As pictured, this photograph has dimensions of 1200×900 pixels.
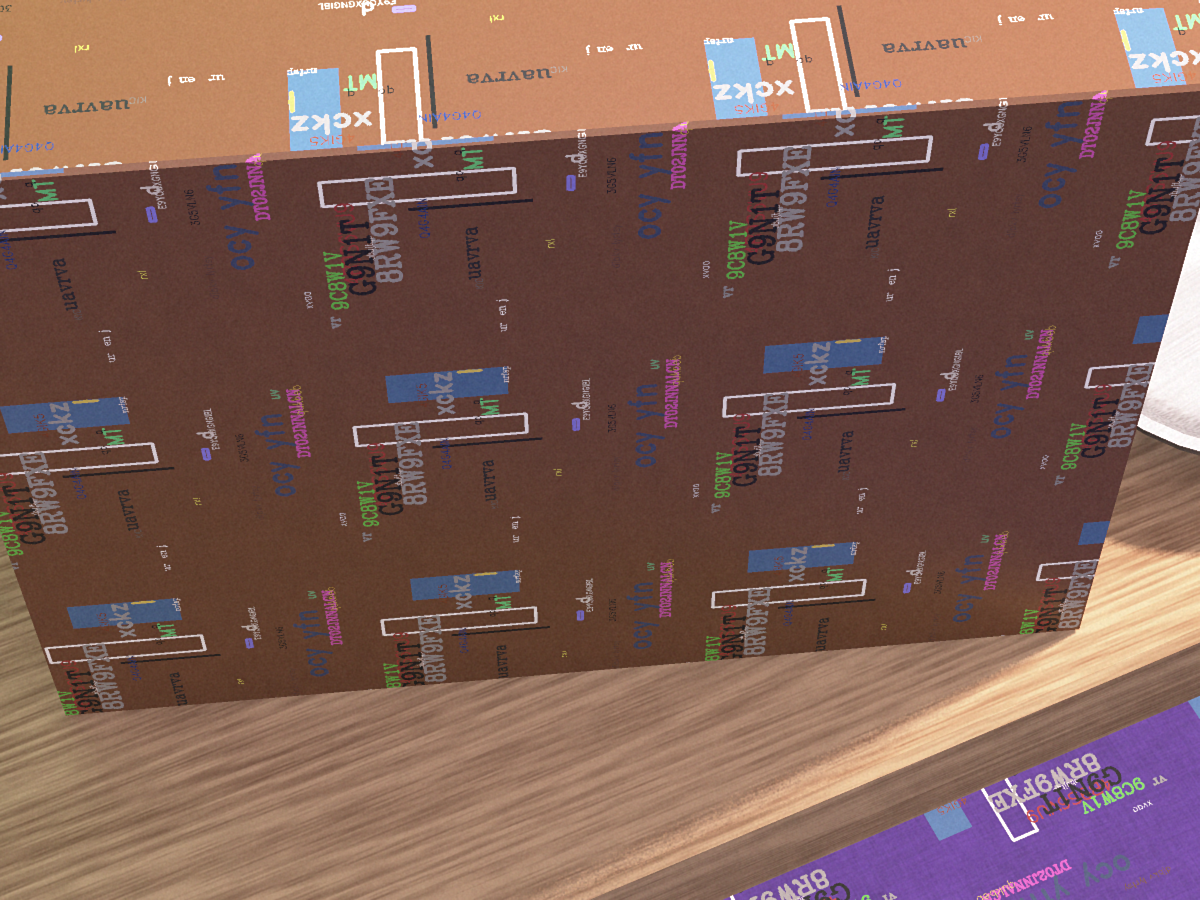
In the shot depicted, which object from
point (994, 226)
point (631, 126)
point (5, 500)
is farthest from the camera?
point (5, 500)

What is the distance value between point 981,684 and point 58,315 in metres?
0.204

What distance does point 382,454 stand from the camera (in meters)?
0.447

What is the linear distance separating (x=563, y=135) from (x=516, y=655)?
15.1 cm

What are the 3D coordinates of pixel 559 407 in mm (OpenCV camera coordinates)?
(-7, -7, 441)

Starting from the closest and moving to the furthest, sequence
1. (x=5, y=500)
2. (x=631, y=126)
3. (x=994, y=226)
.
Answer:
(x=631, y=126) < (x=994, y=226) < (x=5, y=500)

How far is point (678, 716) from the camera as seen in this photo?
51.0cm

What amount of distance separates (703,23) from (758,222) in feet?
0.105

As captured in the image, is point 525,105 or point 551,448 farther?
point 551,448

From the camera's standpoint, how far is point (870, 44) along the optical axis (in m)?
0.394

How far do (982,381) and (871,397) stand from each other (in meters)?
0.019

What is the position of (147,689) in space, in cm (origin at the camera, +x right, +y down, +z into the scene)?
(-8.8, 4.7, 50.4)

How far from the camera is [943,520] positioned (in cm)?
48.2

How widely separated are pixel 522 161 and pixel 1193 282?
22.7cm

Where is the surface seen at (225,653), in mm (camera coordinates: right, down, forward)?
(-72, 39, 496)

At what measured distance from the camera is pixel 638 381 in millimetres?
437

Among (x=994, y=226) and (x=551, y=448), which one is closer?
(x=994, y=226)

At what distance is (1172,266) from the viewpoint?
42.4 centimetres

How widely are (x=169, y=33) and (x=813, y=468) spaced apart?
14.1cm

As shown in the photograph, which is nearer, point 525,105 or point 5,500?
point 525,105

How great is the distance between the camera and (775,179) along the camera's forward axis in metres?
0.397

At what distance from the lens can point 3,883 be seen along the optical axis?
490mm

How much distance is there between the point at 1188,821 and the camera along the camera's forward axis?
1.452m
